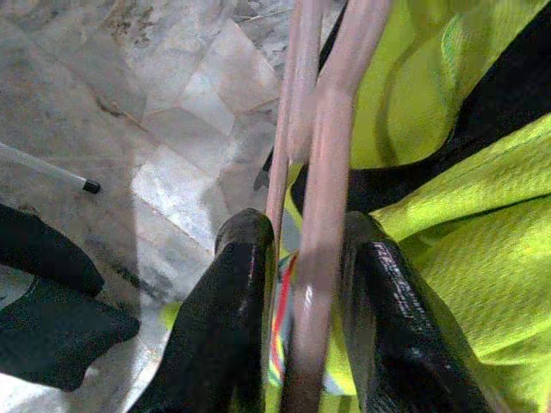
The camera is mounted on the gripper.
### Is the distance from the camera to the surface at <316, 202> greater than the distance to the surface at <232, 111>? Answer yes or no.
no

### Give me the range from the camera to the surface at <503, 233>. Reply in plain English.
The camera sees the surface at <503, 233> at a depth of 88 mm.

### The surface at <502, 213> — depth? Reply in plain English.
The camera depth at the surface at <502, 213> is 91 mm.

